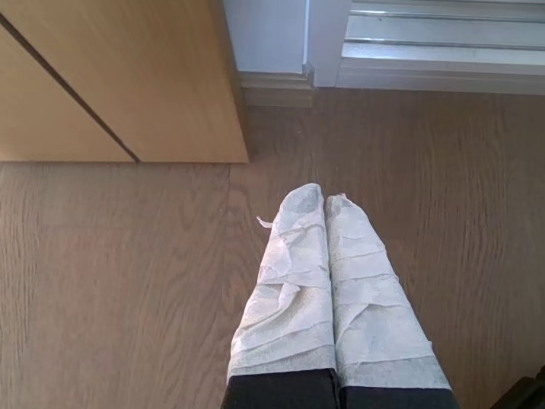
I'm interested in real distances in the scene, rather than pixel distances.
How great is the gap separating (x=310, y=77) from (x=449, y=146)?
0.725ft

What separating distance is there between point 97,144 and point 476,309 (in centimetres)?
53.5

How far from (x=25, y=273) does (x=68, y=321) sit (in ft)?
0.299

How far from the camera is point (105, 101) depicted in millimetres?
507

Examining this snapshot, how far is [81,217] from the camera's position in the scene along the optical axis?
2.252ft

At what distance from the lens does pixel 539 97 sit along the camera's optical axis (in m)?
0.714

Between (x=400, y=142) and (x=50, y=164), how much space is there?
50.1 centimetres

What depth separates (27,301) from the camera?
25.81 inches

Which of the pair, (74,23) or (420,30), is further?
(420,30)

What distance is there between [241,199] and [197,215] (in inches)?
2.56

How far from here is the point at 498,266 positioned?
2.157ft

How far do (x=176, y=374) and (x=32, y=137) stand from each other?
349 mm

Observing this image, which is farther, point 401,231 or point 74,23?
point 401,231

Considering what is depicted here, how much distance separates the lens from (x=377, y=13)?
2.205 feet

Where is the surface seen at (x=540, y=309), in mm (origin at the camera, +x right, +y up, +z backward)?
(354, -139, -642)

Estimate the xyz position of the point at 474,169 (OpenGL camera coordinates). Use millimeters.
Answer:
(282, 49, -692)

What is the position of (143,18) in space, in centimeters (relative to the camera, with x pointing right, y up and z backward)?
(-9.5, 13.6, -36.8)

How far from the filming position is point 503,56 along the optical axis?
0.656 metres

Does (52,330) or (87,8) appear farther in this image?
(52,330)

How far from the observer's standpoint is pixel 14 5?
358 mm

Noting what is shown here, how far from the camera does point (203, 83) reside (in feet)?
1.518
